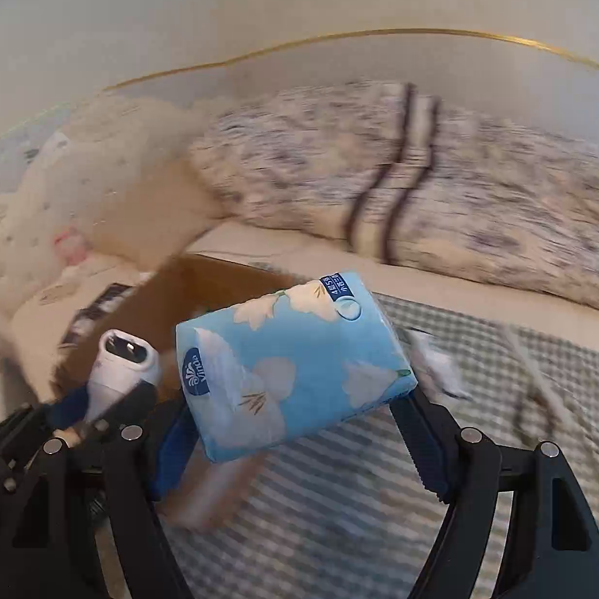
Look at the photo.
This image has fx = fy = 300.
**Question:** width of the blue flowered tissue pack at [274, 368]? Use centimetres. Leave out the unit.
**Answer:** 4.8

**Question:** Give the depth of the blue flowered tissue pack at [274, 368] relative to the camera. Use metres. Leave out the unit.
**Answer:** 0.090

